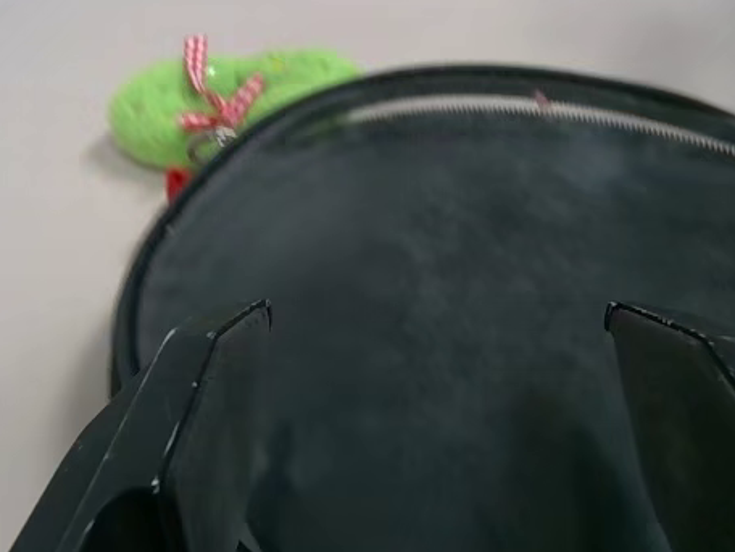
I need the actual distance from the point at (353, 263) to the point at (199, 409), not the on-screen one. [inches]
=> 3.8 inches
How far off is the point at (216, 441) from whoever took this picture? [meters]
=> 0.070 meters
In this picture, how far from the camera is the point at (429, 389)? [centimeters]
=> 13.1 centimeters
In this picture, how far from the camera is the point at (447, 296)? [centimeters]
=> 15.0 centimeters
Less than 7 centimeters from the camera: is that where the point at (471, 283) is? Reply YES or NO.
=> NO
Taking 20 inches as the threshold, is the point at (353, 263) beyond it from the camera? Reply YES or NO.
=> NO
